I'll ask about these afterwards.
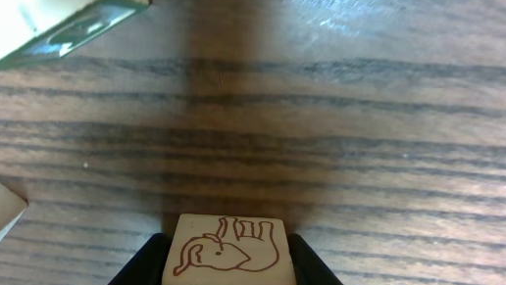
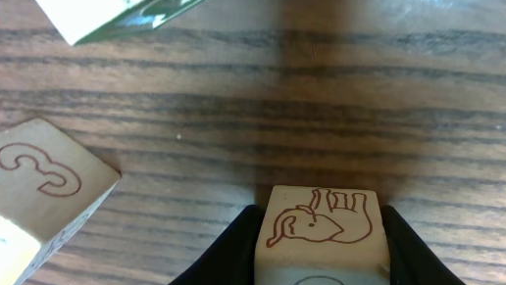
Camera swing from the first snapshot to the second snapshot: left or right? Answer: left
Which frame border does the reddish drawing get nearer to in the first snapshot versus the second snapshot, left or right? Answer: left
